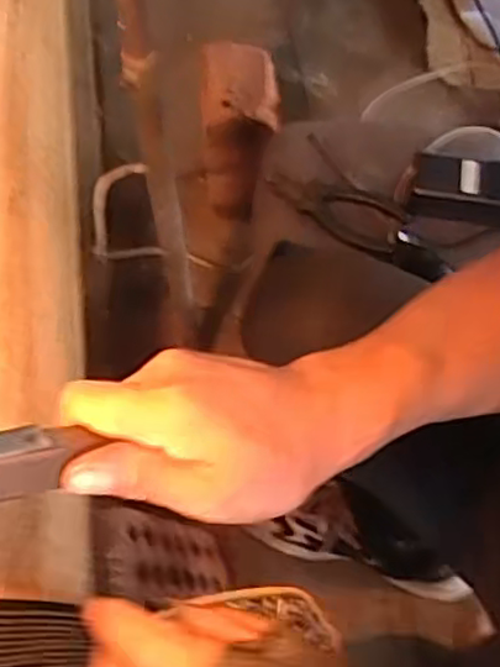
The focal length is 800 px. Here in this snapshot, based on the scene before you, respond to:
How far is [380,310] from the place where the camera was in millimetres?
597

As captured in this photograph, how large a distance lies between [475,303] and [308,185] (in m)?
0.436

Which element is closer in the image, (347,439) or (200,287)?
(347,439)

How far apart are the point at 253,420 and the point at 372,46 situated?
0.972 metres

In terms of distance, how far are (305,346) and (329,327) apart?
0.075 ft

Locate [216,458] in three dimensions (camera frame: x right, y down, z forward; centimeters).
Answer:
(-1.4, 5.3, 34.7)

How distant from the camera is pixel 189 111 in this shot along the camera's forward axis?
1.361 meters

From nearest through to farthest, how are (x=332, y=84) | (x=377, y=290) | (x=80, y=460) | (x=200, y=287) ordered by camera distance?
(x=80, y=460) < (x=377, y=290) < (x=200, y=287) < (x=332, y=84)

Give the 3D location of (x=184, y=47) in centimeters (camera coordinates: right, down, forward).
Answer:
(-10.8, -47.4, 130.4)

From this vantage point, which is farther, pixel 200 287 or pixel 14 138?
pixel 200 287

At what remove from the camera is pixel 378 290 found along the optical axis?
59.9 centimetres

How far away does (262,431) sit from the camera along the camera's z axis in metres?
0.356

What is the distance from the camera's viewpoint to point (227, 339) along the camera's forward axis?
3.366ft

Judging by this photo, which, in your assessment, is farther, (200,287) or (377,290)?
(200,287)

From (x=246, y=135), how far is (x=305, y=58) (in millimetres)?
347

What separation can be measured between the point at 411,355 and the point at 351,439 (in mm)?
53

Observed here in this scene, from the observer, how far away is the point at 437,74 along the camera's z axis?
114.6cm

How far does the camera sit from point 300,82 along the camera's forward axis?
1.171 m

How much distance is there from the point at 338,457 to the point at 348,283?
253mm

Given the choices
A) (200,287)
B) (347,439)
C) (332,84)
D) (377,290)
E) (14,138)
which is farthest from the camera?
(332,84)

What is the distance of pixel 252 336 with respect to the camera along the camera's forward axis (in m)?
0.609

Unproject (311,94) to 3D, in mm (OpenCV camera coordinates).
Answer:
(93, -359, 1174)

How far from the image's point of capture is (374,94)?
117.3 cm
